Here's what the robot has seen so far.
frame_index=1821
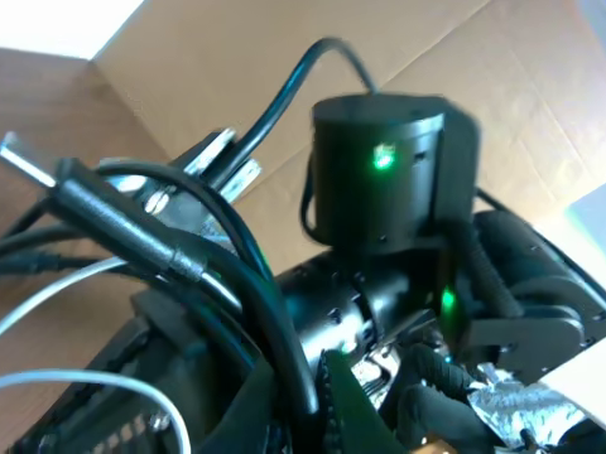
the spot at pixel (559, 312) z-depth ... 17 cm
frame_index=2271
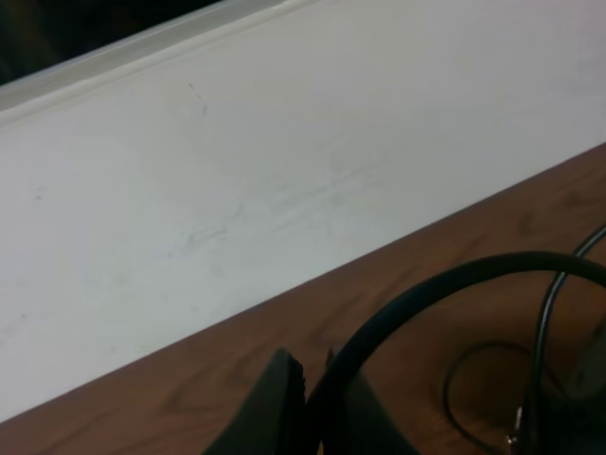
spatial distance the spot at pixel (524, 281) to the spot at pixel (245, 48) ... 43 cm
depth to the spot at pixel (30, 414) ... 57 cm
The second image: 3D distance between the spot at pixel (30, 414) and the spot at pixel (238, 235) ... 39 cm
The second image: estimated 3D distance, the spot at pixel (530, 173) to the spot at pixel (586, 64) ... 17 cm
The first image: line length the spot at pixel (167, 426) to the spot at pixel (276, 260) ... 78 cm
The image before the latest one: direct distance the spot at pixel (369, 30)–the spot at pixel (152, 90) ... 45 cm
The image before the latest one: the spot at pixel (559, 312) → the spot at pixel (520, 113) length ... 71 cm
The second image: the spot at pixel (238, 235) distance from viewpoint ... 54 cm
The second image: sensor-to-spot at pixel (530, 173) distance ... 64 cm
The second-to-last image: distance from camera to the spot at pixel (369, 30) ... 75 cm
